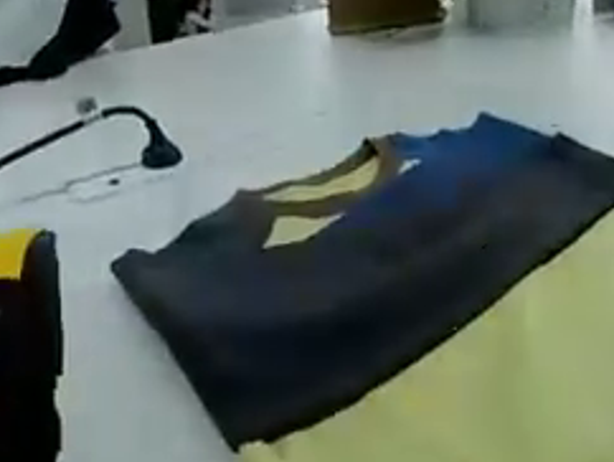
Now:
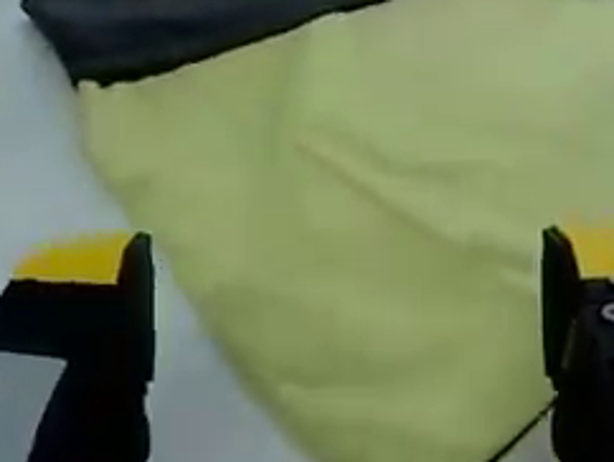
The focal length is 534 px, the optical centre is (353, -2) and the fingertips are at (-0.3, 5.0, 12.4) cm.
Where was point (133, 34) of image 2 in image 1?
[280, 348]
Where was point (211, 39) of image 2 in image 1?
[392, 350]
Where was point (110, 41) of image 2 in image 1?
[259, 368]
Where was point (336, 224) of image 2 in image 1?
out of view
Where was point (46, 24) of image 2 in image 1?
[159, 318]
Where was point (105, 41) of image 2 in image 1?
[252, 368]
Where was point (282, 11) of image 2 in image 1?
[460, 282]
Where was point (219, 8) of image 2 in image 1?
[379, 285]
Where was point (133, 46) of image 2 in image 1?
[294, 380]
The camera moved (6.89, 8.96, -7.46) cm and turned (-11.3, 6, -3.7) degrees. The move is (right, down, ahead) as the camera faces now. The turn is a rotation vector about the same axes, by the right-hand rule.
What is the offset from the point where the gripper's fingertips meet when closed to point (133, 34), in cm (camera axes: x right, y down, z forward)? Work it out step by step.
Same point in image 1: (280, 348)
Lens distortion: too large to triangulate
Estimated depth ≈ 29.5 cm
Right of the camera ≈ -12.9 cm
Down from the camera ≈ 2.1 cm
Offset = (right, down, depth) − fingertips = (-12.9, 2.1, 29.5) − (-0.3, 5.0, 12.4) = (-12.6, -2.9, 17.1) cm
Would closing now pinch that exact spot? no
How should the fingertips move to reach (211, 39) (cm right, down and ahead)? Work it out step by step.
Same point in image 1: (392, 350)
Lens distortion: too large to triangulate
Estimated depth ≈ 30.4 cm
Right of the camera ≈ -8.3 cm
Down from the camera ≈ 2.4 cm
Offset = (right, down, depth) − fingertips = (-8.3, 2.4, 30.4) − (-0.3, 5.0, 12.4) = (-8.0, -2.6, 18.0) cm
Would closing now pinch that exact spot? no
